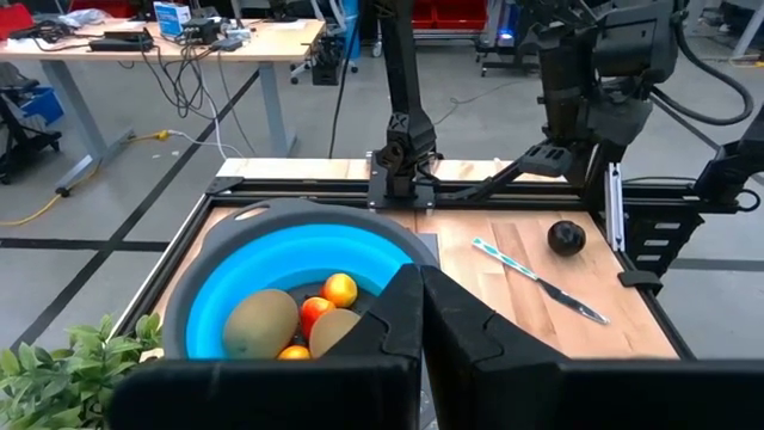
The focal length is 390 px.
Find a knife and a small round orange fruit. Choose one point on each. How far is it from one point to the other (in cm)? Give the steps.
Knife: pixel (558, 294), depth ≈ 57.6 cm
Small round orange fruit: pixel (340, 288), depth ≈ 34.9 cm
Difference in the image plane ≈ 30.3 cm
Depth difference = 57.6 - 34.9 = 22.7 cm
Distance = √(difference in the image plane² + depth difference²) = √(30.3² + 22.7²) = 37.9 cm
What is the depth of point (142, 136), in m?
2.765
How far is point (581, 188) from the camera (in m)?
0.744
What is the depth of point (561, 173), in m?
0.460
